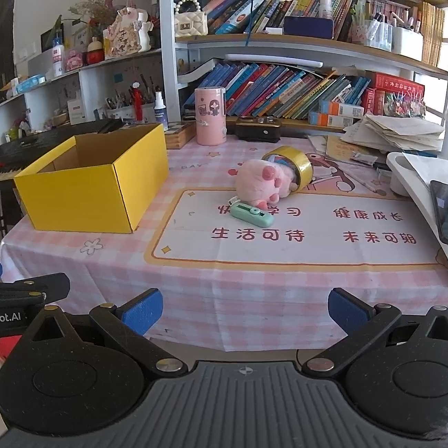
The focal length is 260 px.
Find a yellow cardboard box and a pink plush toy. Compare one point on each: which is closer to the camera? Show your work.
Yellow cardboard box: at (97, 182), depth ≈ 31.5 cm
Pink plush toy: at (262, 181), depth ≈ 38.1 cm
Compare the depths: 31.5 < 38.1
Closer: yellow cardboard box
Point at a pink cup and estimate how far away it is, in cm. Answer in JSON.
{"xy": [210, 108], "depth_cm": 62.1}
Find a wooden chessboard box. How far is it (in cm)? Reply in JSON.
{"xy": [180, 132], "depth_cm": 65.6}
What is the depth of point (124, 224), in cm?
36.0
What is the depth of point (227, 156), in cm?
61.4
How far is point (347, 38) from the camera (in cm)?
61.2
